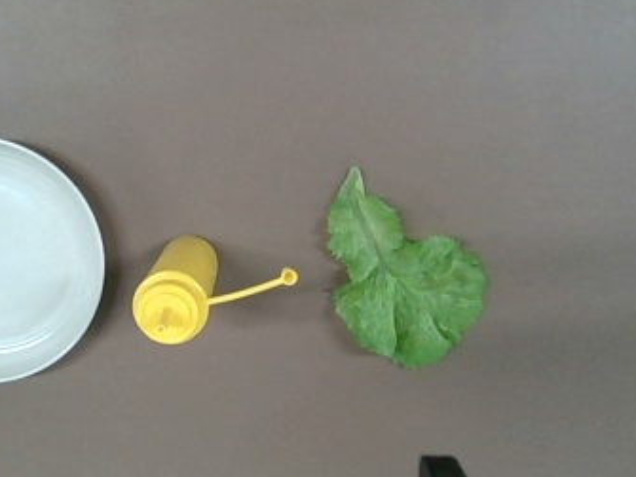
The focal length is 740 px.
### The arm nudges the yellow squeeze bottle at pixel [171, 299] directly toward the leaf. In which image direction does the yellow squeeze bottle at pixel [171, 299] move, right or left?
right

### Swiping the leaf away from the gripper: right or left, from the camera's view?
right

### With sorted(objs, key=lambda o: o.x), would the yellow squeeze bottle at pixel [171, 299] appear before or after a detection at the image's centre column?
before

